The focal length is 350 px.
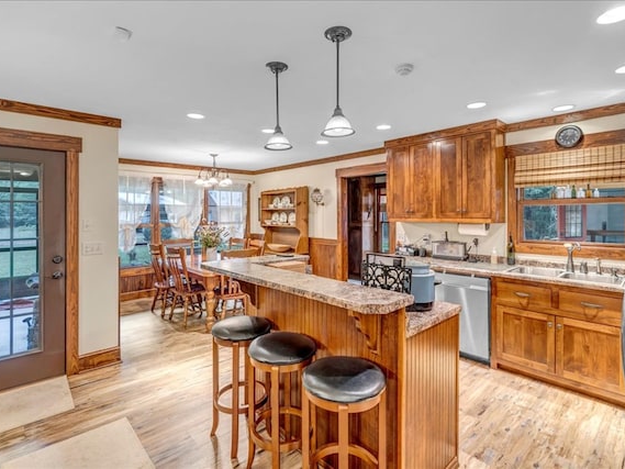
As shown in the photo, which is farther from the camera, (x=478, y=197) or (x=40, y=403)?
(x=478, y=197)

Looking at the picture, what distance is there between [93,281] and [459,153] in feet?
12.9

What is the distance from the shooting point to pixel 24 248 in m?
3.05

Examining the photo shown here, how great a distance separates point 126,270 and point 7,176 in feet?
10.5

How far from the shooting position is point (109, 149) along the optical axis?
136 inches

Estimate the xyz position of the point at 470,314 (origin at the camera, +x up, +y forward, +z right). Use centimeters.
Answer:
(-79, 342, 156)

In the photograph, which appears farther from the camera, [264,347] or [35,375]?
[35,375]

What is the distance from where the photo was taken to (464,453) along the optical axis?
85.0 inches

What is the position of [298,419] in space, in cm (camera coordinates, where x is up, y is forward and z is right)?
(-118, 224, -9)

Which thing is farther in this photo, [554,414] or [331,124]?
[554,414]

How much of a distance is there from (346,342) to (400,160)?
3042mm

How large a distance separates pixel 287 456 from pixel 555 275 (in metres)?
2.87

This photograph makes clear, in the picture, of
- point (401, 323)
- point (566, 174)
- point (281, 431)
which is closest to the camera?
point (401, 323)

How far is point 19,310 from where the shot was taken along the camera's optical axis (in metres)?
3.05

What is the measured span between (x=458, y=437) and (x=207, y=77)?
9.47ft

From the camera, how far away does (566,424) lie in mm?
2446

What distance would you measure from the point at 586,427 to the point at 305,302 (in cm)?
218

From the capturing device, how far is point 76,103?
120 inches

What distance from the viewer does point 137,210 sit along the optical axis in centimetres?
597

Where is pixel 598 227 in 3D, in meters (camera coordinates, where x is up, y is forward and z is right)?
(0.06, 3.24, 2.69)

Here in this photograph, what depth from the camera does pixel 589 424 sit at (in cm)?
244

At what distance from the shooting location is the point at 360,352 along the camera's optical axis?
1.79 metres

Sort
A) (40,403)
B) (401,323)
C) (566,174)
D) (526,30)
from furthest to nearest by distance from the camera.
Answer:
1. (566,174)
2. (40,403)
3. (526,30)
4. (401,323)
